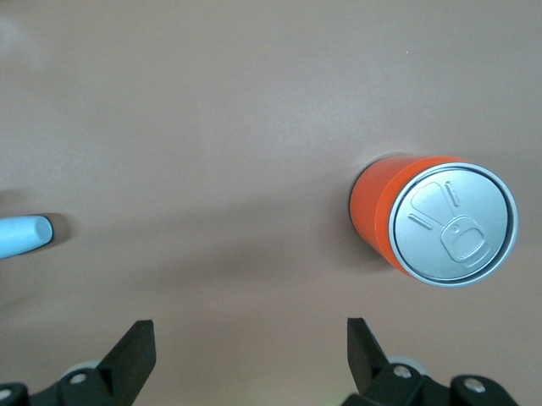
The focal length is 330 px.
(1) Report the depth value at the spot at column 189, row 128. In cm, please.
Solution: It's roughly 61.2 cm from the lens.
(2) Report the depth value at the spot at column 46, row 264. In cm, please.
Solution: It's roughly 65.9 cm from the lens.
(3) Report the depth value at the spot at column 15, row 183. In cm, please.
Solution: It's roughly 63.5 cm from the lens.
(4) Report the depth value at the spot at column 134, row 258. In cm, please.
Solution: It's roughly 65.3 cm from the lens.
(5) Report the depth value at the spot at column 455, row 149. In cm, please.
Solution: It's roughly 60.8 cm from the lens.
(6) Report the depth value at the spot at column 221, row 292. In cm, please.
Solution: It's roughly 66.1 cm from the lens.
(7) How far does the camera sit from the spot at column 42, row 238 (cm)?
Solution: It's 60.0 cm away.
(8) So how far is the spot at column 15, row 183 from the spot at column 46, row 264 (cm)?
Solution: Roughly 17.1 cm in a straight line.
